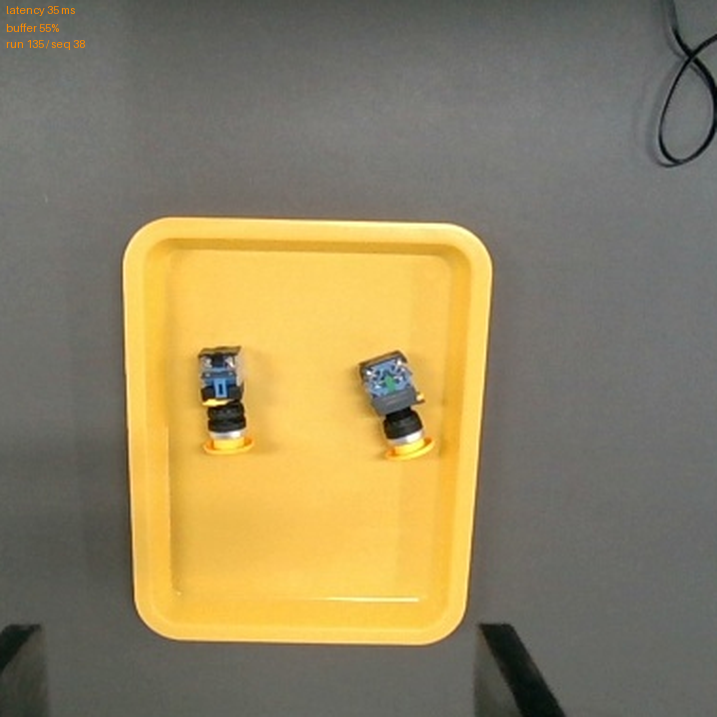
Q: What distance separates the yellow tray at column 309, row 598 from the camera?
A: It's roughly 61.1cm from the lens.
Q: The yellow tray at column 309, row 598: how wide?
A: Looks like 26.4cm.
